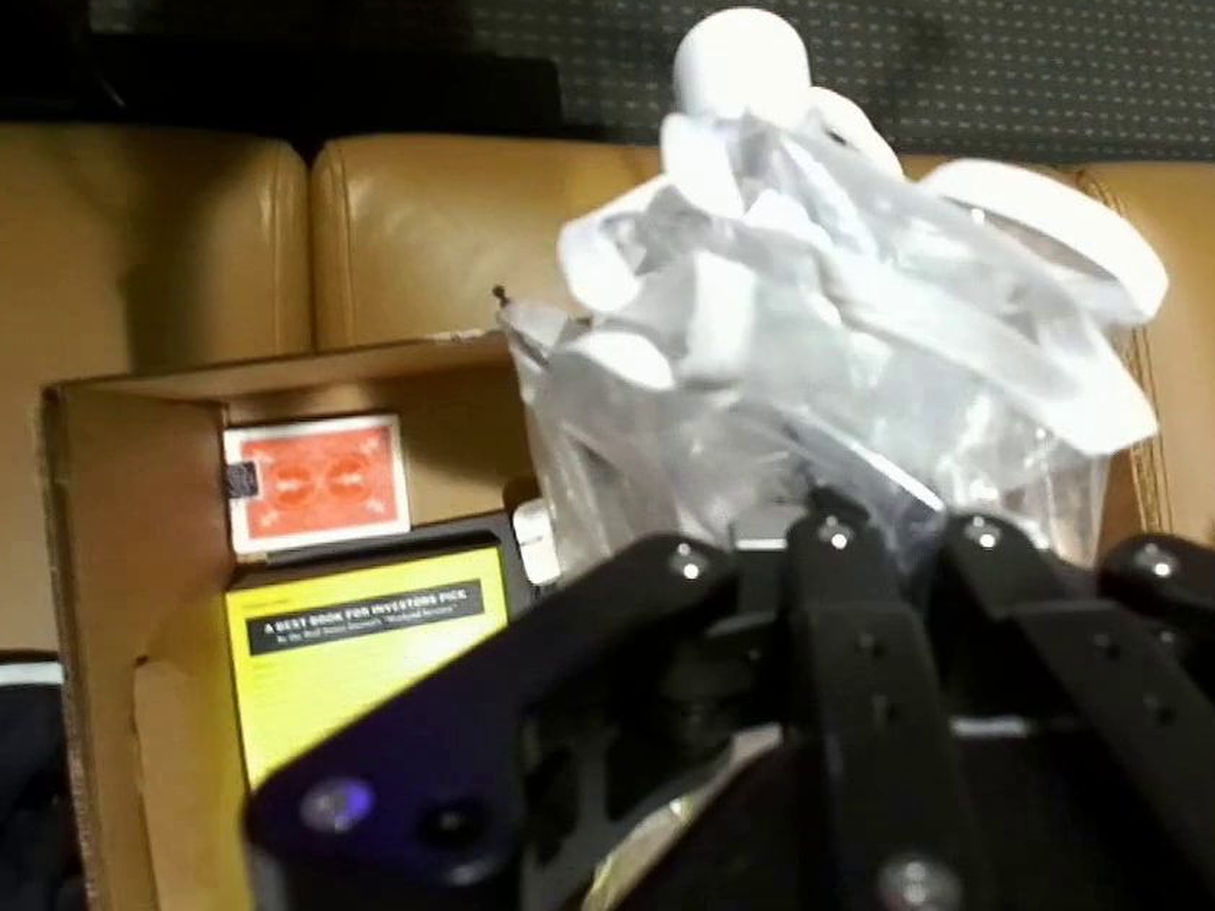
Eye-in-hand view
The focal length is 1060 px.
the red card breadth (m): 0.079
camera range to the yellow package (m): 0.560
